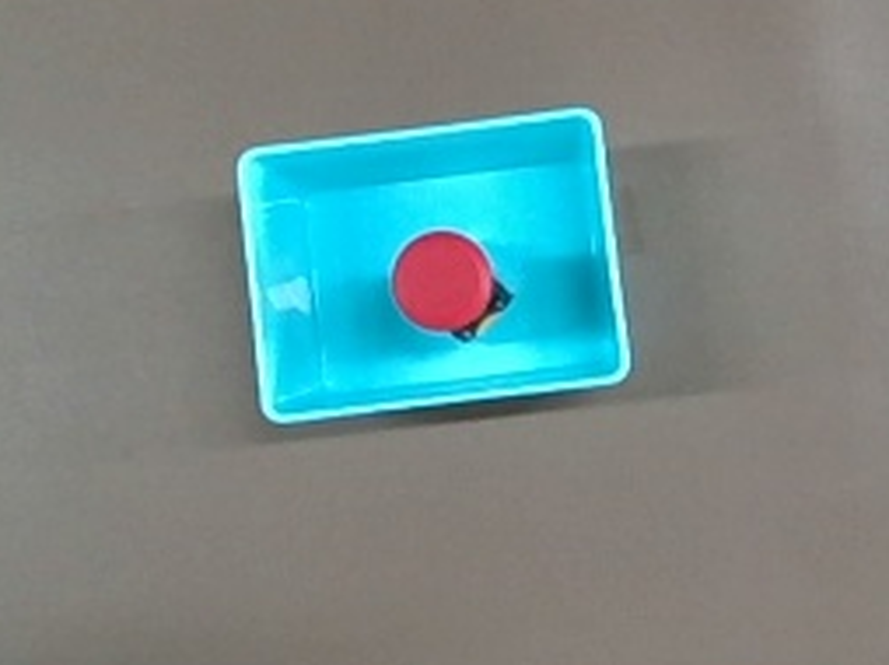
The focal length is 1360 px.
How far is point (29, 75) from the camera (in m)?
0.607
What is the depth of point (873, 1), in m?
0.602
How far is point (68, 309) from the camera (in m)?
0.601
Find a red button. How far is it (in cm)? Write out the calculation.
Pixel: (439, 285)
Endpoints: (393, 281), (495, 281)
Apparent span = 495 − 393 = 102 px
Real span ≈ 3.9 cm
Distance from the camera = focal length × real span / apparent span = 1360 × 3.9 / 102 = 52.0 cm
